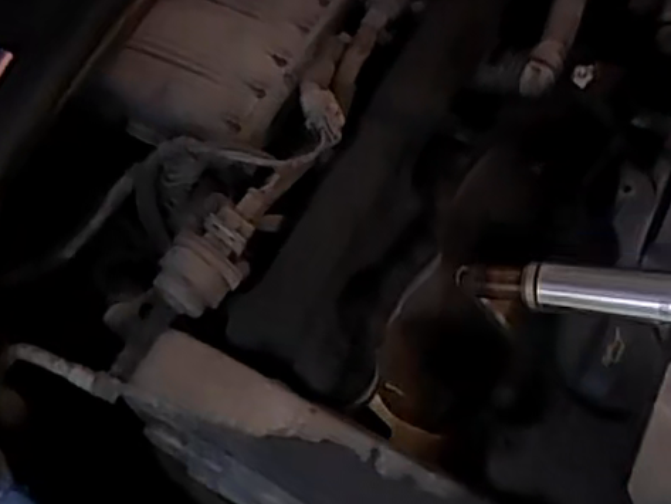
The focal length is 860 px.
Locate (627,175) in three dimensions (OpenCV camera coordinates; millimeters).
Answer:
(167, -44, 479)

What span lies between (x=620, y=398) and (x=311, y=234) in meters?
0.176

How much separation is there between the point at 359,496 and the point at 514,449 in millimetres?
77

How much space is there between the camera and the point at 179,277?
428 mm

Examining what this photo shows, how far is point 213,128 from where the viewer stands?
1.506ft

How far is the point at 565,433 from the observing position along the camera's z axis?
0.429m

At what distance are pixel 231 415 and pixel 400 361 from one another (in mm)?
171

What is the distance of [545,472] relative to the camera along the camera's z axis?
0.423 meters

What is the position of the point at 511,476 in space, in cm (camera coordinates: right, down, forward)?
(8.4, 10.4, 42.1)

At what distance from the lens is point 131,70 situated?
474mm

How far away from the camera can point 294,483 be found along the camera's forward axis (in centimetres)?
42.5

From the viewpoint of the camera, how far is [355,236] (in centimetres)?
45.0

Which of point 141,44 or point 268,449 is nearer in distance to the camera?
point 268,449

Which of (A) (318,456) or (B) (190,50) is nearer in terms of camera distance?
(A) (318,456)

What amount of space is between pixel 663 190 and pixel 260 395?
0.812ft

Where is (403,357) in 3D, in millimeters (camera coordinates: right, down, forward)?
(45, 66, 572)

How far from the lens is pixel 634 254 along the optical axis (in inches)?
18.24

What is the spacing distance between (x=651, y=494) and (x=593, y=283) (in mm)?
297

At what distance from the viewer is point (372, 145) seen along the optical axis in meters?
0.477

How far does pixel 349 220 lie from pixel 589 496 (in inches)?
7.10
